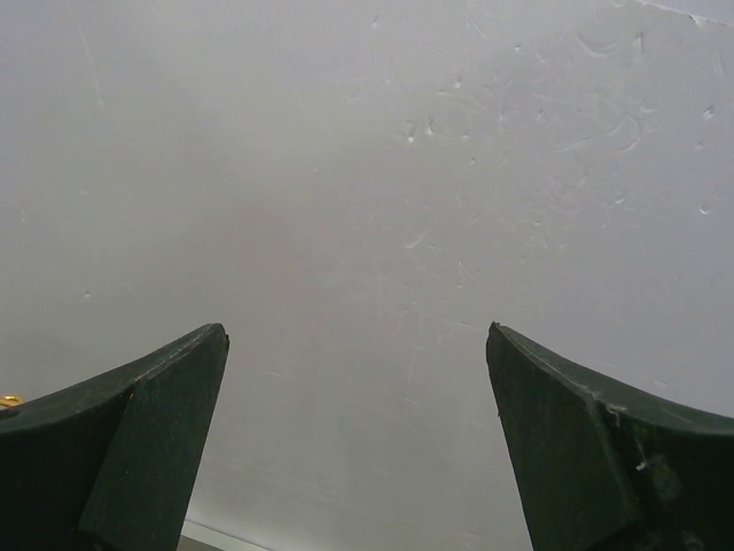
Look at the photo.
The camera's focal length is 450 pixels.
Between pixel [400, 503] and pixel [719, 156], the one lying at greater depth is pixel [400, 503].
Pixel [721, 219] appears at a camera distance of 316 millimeters.
The photo places pixel [110, 214] at a depth of 398 millimeters.
The estimated depth of pixel [568, 30] from the camera is 295 millimeters.
Judging by eye, pixel [536, 401] is 108 millimeters from the camera.
The camera is separated from pixel [161, 302] by 420 millimeters.
A straight line from pixel [719, 156] to pixel [721, 219] would be 45 millimeters long.
